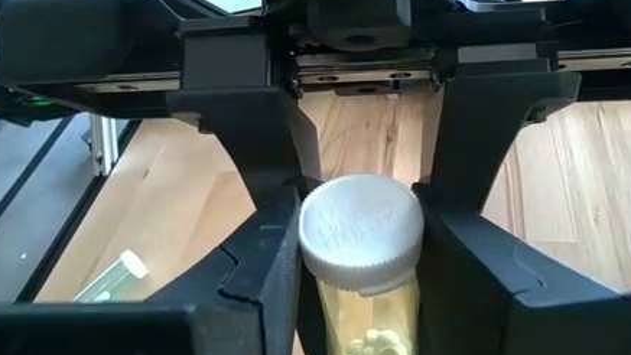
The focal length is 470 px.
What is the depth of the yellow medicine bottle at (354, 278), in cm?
9.3
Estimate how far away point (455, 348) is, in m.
0.077
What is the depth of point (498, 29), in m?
0.112
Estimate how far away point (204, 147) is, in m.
0.496
